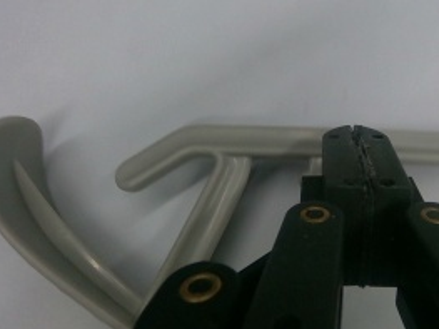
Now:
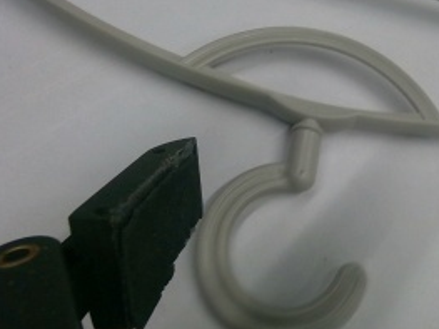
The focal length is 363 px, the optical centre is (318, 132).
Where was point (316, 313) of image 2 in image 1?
out of view
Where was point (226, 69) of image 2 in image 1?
out of view
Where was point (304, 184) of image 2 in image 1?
out of view
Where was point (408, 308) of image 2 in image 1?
out of view
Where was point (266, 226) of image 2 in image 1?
out of view
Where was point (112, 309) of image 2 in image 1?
on the gripper
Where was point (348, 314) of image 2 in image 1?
out of view
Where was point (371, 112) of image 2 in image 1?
out of view
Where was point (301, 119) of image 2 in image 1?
out of view
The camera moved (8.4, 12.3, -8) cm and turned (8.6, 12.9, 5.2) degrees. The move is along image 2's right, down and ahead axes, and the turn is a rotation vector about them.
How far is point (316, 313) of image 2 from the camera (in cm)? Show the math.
Match in image 1: out of view, so can't triangulate
Depth by eye ≈ 12.8 cm
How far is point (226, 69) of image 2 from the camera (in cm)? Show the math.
Match in image 1: out of view, so can't triangulate
Depth by eye ≈ 17.4 cm
